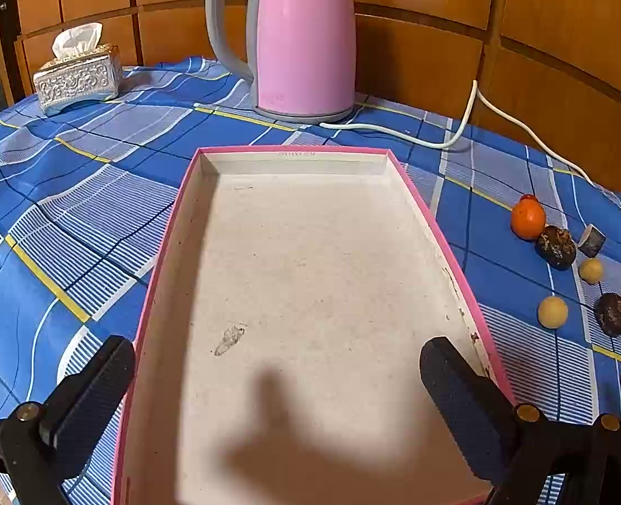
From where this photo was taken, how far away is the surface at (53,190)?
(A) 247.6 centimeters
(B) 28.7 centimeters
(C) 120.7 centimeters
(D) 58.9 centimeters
B
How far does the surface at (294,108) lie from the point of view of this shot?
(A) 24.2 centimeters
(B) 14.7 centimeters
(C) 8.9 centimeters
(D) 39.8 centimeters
D
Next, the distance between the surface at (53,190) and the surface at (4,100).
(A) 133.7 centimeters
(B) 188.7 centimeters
B
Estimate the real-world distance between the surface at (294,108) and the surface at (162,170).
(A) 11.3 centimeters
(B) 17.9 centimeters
B
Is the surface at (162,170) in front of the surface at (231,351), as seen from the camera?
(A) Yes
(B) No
B
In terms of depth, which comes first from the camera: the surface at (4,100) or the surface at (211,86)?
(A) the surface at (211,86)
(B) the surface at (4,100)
A
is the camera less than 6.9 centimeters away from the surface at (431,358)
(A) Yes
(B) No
B
